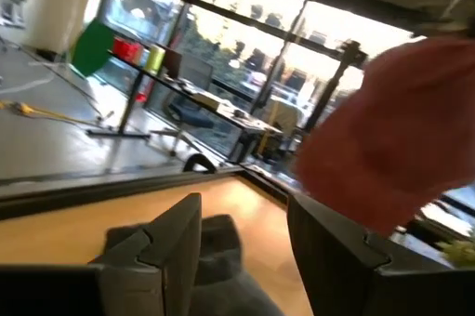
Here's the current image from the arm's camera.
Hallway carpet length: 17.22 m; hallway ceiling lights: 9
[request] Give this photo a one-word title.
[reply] Workspace
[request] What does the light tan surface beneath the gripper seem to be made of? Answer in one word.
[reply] Wood
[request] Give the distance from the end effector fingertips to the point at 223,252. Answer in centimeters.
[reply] 25.8cm
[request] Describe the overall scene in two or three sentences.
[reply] Black gripper fingers reach over a light wooden surface with a dark edge, where a dark object is lying. A large, blurry red shape fills the upper right. Behind it is a room with a cluttered desk, a chair and tall windows letting in bright light.
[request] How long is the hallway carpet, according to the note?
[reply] The hallway carpet is 17.22 m long.
